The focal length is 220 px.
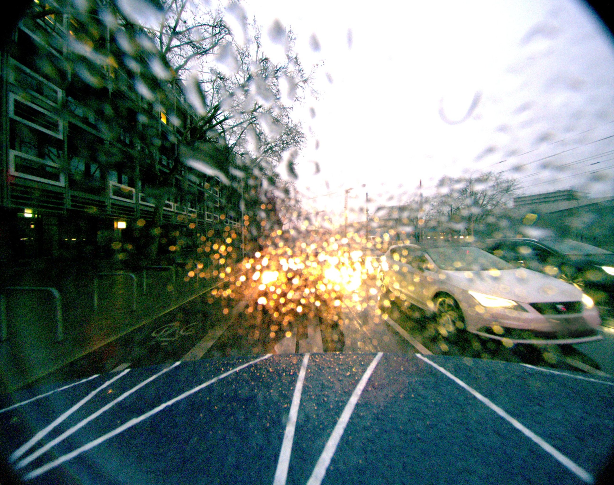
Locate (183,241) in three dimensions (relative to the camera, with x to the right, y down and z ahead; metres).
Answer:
(-14.76, -0.45, 25.47)

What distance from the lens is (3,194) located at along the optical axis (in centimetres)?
906

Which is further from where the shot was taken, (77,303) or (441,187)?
(441,187)

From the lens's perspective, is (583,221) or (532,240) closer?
(583,221)

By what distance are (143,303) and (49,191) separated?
34.7 ft

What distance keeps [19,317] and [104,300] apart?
1551 millimetres

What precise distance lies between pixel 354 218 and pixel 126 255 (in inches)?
1408

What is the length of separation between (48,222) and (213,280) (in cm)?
1552

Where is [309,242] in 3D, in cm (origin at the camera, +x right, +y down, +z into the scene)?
(4, -6, 608)

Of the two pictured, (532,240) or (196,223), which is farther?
(532,240)

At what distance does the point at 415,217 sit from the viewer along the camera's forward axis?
69.4 metres

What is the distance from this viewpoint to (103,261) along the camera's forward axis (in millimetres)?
15987

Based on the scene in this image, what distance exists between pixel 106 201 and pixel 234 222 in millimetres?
27777

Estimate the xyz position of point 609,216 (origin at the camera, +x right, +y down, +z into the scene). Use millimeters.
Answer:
(40555, -3797, 28995)

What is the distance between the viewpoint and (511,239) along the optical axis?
1720 inches

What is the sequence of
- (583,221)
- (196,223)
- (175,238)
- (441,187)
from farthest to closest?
(441,187), (583,221), (196,223), (175,238)

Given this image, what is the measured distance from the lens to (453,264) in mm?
4805

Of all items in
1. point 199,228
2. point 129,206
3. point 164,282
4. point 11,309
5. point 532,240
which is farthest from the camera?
point 532,240

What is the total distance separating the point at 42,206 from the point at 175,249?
1359 cm

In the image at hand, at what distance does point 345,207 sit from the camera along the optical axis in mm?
47212

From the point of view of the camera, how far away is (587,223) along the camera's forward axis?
104 ft

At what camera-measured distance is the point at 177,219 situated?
22.1m

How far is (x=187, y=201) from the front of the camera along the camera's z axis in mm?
23975
